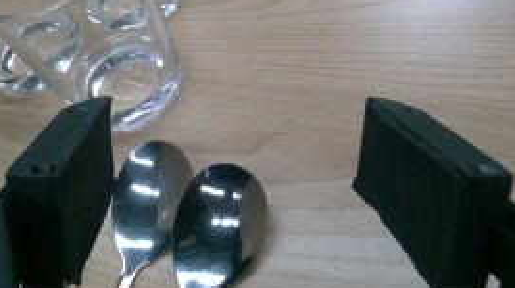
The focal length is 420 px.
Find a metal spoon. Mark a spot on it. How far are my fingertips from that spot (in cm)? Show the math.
Where the fingertips would meet: at (235, 131), depth ≈ 11.2 cm
Metal spoon: at (220, 229), depth ≈ 15.2 cm
Forward = object depth - fingertip depth = 15.2 - 11.2 = 4.0 cm
Right of the fingertips ≈ -0.2 cm
Down from the fingertips ≈ 3.9 cm
Straight-line distance = √(forward² + right² + down²) = √(4.0² + (-0.2)² + 3.9²) = 5.6 cm
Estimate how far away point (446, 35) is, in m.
0.199
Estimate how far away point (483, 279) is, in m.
0.072
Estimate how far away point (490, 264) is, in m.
0.070
